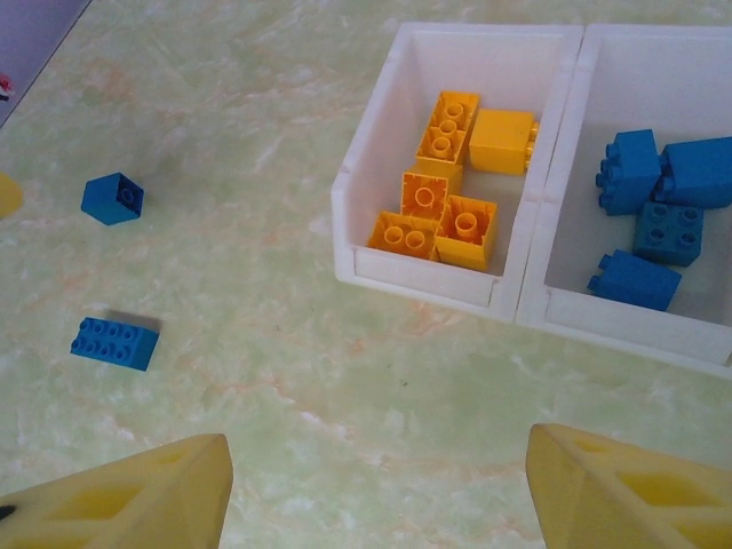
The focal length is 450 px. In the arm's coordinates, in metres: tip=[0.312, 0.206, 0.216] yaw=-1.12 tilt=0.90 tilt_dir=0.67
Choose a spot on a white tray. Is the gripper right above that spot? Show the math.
White tray: pixel (423, 280)
Spot straight below the gripper: (467, 470)
Offset right in the picture ≈ -0.012 m
Offset up in the picture ≈ 0.109 m
Picture right, in the arm's axes = (cos(yaw), sin(yaw)) = (cos(-1.12), sin(-1.12)) = (0.436, -0.900)
Picture up, in the arm's axes = (-sin(yaw), cos(yaw)) = (0.900, 0.436)
Move = offset right × picture right + offset up × picture up = -0.012 × (0.436, -0.900) + 0.109 × (0.900, 0.436) = (0.093, 0.058) m
New position = tip + move = (0.312, 0.206) + (0.093, 0.058) = (0.405, 0.264) m
Distance to move = √(0.093² + 0.058²) = 0.110 m
Lined up (within 0.02 m)? 0.110 ≥ 0.02, so no
